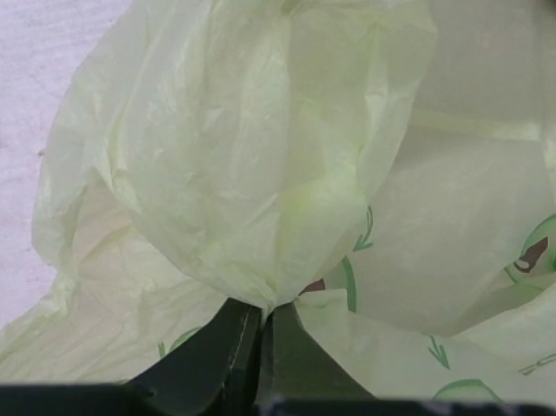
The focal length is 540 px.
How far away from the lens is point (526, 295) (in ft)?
0.79

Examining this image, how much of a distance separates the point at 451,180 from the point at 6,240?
0.21 meters

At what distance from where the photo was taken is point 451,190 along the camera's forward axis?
250mm

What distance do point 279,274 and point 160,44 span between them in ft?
0.17

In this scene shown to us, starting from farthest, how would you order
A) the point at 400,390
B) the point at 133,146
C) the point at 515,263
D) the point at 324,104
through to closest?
1. the point at 515,263
2. the point at 400,390
3. the point at 324,104
4. the point at 133,146

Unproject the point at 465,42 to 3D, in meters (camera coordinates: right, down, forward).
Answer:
(0.089, -0.078, 0.257)

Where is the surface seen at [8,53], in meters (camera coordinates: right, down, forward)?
(-0.129, -0.074, 0.260)

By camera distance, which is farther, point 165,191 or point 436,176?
point 436,176

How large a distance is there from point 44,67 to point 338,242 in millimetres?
199

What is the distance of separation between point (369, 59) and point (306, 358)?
0.231 feet

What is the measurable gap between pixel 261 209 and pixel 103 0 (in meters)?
0.20

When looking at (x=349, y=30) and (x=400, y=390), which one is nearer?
(x=349, y=30)

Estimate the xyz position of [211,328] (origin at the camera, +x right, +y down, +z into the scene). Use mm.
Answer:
(-13, 24, 105)

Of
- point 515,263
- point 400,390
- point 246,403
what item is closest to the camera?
point 246,403

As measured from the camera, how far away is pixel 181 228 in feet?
0.35

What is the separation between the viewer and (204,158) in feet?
0.34

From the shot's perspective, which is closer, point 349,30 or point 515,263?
point 349,30

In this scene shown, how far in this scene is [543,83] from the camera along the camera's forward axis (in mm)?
257

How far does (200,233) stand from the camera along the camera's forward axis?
11.0cm

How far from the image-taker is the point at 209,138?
103 millimetres

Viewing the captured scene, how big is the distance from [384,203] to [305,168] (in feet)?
0.44

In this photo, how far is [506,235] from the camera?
24.7 cm

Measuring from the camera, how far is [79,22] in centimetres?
26.0
